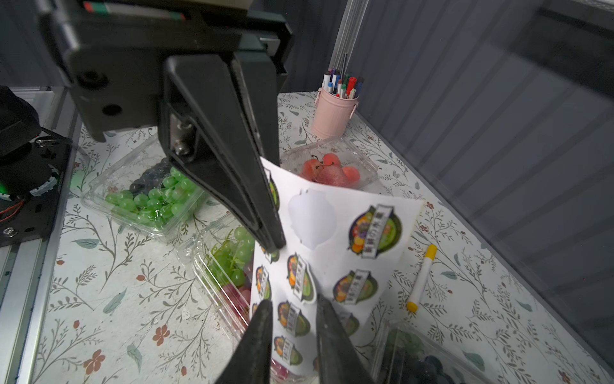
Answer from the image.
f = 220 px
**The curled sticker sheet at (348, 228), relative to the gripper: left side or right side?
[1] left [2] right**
2

